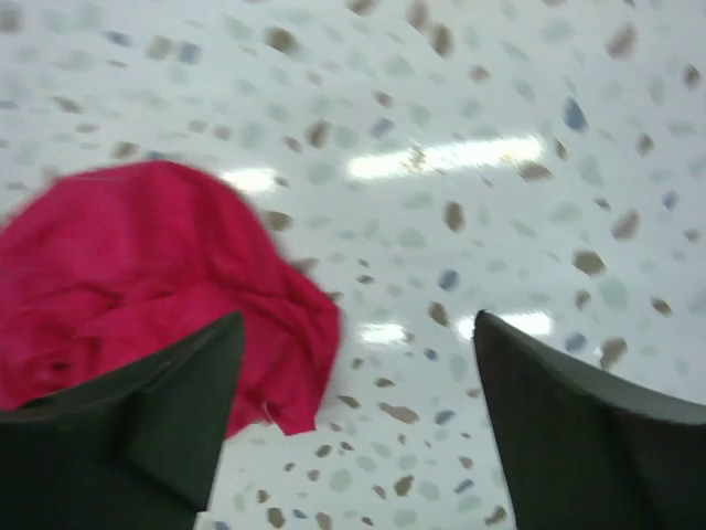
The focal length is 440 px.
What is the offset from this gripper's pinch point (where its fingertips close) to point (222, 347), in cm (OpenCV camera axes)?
(-3.9, 0.4, -2.3)

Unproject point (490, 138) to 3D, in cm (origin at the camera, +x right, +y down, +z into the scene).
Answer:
(8.8, -9.1, 29.6)

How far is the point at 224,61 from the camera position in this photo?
31.1cm

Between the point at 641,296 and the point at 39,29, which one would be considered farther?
the point at 39,29

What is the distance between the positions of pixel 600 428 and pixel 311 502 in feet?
1.078

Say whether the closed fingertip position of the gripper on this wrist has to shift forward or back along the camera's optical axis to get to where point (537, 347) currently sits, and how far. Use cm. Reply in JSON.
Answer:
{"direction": "back", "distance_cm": 4.0}

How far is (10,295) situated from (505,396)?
1.213 ft

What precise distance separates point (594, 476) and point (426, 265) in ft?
0.793

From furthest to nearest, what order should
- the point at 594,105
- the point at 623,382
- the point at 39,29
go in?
1. the point at 39,29
2. the point at 594,105
3. the point at 623,382

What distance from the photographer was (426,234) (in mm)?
309

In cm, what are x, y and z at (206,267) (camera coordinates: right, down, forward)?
(-11.0, -0.3, 30.8)

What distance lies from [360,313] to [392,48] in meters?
0.187

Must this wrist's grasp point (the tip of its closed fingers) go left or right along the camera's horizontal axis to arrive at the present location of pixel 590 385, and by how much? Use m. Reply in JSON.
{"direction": "right", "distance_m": 0.046}

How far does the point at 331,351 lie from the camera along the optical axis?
320mm

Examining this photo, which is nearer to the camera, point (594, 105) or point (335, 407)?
point (594, 105)

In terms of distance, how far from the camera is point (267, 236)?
320mm

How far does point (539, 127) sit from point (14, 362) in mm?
403

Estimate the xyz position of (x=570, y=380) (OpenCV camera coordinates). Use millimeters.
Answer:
(42, 22, 87)

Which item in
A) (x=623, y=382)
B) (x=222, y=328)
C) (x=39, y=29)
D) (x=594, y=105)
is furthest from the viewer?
(x=39, y=29)

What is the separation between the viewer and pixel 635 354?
0.990ft

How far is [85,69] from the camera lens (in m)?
0.325

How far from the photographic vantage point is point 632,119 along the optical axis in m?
0.283

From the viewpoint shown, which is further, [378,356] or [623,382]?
[378,356]

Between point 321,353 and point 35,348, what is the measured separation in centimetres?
20.4

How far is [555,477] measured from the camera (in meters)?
0.088

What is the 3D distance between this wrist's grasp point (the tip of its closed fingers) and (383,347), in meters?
0.179

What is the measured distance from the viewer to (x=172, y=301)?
31.3 cm
